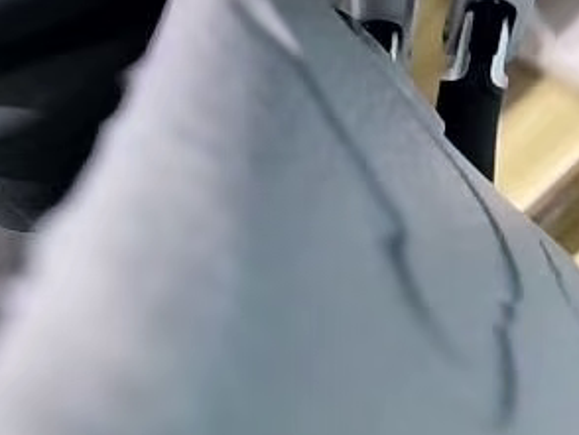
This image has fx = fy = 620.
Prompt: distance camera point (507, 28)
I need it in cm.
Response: 13.7 centimeters.

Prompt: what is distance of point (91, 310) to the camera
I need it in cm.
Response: 6.7 centimeters.

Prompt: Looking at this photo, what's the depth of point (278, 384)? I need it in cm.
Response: 6.8 centimeters.

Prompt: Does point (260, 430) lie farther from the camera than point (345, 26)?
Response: Nope.

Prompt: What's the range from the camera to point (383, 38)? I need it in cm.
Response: 14.9 centimeters.

